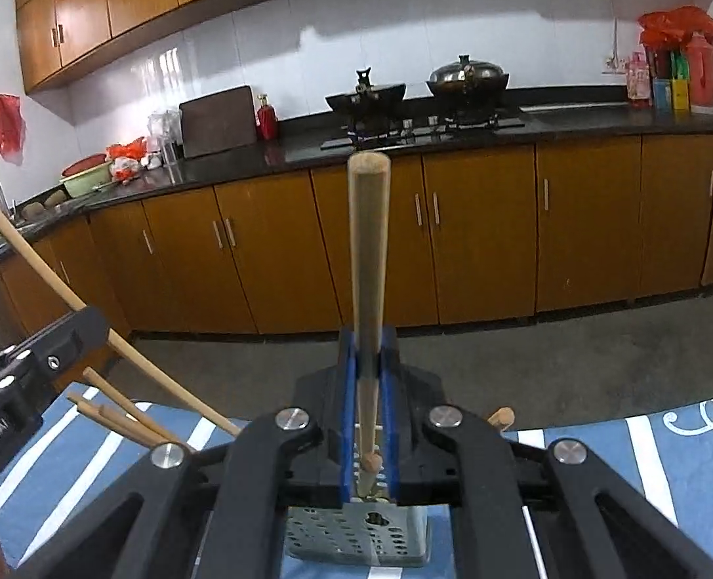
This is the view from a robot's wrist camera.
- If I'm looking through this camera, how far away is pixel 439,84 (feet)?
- 4.3ft
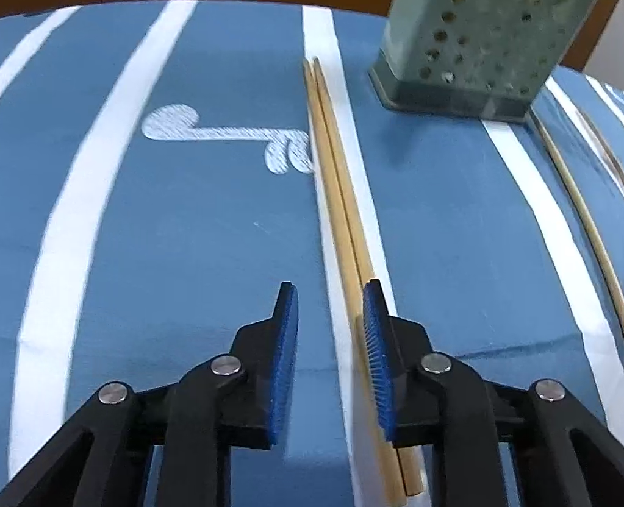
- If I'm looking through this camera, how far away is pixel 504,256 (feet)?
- 0.6ft
